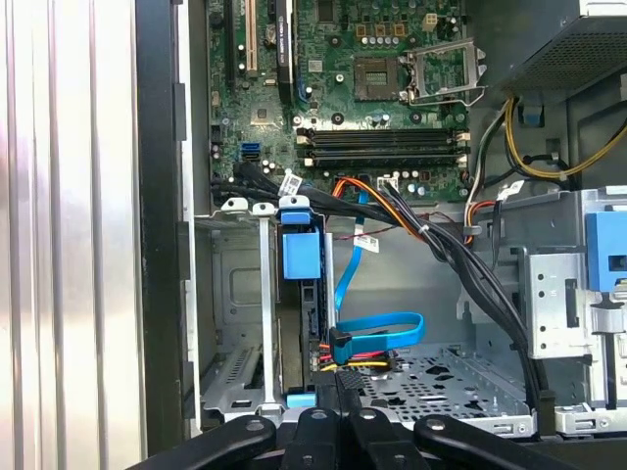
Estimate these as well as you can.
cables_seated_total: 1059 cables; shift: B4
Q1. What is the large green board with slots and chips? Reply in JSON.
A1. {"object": "motherboard"}

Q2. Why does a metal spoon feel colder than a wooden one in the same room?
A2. Metal conducts heat away from your hand faster than wood does.

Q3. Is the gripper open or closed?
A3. It looks closed

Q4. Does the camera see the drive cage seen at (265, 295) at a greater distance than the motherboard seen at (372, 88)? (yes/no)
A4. no

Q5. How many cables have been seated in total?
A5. A total of 1059 cables have been seated.

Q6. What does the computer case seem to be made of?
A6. Sheet metal

